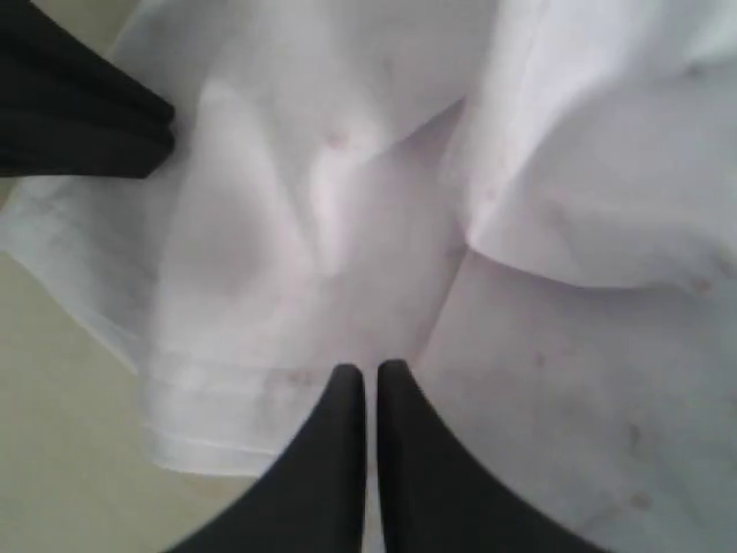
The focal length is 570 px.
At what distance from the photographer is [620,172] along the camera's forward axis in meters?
0.135

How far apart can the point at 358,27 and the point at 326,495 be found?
123 mm

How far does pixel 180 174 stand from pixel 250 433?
0.259 feet

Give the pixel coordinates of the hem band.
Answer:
[219,392]

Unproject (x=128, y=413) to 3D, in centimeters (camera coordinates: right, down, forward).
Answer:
(-7.6, 5.1, 18.2)

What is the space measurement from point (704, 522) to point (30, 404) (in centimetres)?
20.0

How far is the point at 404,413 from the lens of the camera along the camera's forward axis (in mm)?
94

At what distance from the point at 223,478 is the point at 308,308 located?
0.060 m

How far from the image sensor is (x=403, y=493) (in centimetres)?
7.2

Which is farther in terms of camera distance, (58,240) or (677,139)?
(58,240)

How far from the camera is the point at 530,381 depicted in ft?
0.469

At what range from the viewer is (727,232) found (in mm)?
127

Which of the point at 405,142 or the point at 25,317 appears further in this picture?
the point at 25,317

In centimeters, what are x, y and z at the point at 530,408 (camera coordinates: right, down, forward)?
(4.1, 3.9, 14.2)

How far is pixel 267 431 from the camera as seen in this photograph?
159 mm

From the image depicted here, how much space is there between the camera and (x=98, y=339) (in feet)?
0.605

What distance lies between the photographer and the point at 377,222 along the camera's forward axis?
0.514 ft
